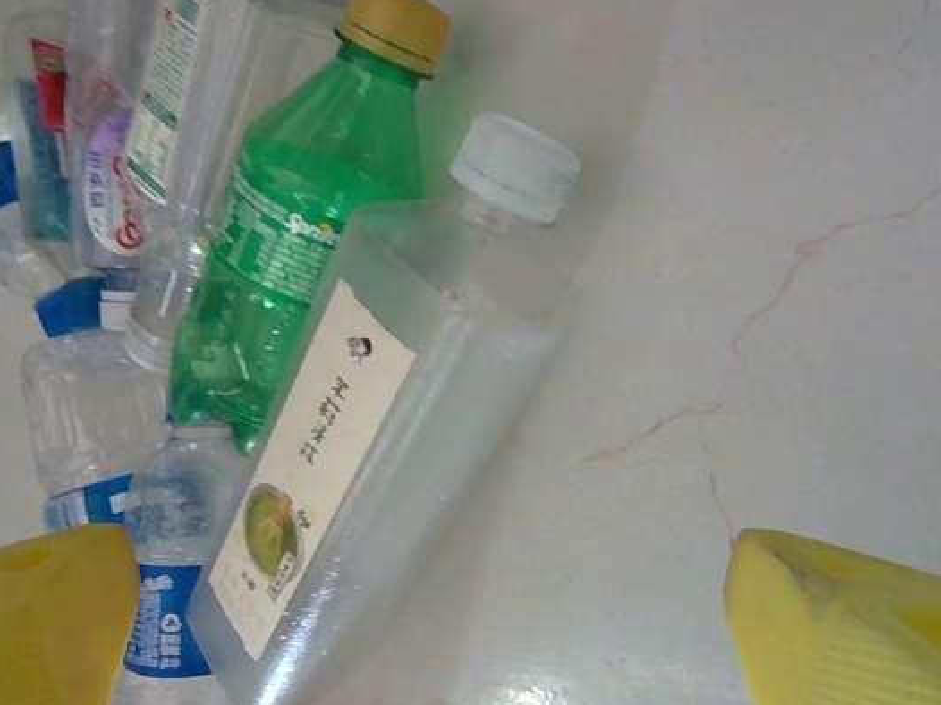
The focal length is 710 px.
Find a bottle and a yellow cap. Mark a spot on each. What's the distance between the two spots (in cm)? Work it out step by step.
Bottle: at (331, 149), depth: about 20.4 cm
Yellow cap: at (392, 24), depth: about 19.5 cm
Difference across the image: about 3.8 cm
Depth difference = 20.4 - 19.5 = 0.9 cm
Distance = sqrt(difference across the image^2 + depth difference^2) = sqrt(3.8^2 + 0.9^2) = 3.9 cm
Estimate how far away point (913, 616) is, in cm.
7.0
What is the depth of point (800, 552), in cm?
8.3
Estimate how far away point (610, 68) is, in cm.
19.6
